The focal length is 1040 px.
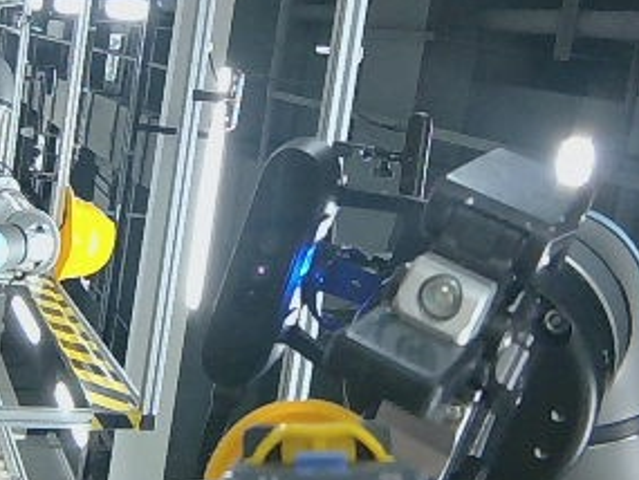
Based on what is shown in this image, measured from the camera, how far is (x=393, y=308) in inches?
8.81

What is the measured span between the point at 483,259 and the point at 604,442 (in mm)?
210

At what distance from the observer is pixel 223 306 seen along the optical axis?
0.343m

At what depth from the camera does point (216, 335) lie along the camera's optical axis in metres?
0.341

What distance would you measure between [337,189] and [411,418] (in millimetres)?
129

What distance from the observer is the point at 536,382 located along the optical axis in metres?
0.279

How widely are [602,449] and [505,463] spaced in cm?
14.3

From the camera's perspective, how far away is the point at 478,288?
221 millimetres

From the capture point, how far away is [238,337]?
337 millimetres

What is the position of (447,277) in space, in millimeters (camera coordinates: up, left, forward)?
(-8, -27, 221)

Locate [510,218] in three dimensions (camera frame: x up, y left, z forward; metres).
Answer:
(0.005, -0.041, 0.229)

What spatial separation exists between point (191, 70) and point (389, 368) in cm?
179.0

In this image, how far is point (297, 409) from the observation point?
0.573 ft

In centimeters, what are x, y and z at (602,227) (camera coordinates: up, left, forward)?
(0.4, -9.0, 34.0)

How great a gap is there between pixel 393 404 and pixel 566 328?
0.076 meters

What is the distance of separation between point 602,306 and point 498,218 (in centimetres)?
9.1

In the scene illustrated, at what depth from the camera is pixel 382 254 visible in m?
0.341

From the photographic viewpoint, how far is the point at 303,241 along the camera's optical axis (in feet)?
1.083
